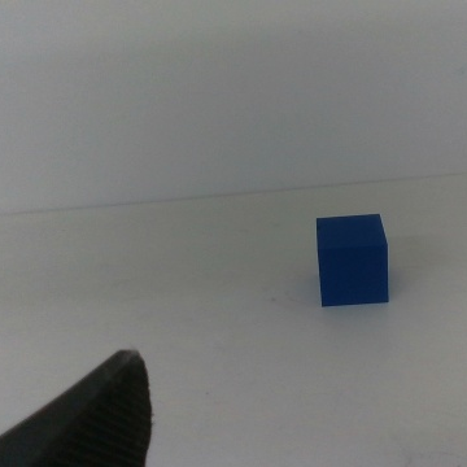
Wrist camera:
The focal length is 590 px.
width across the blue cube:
52 mm
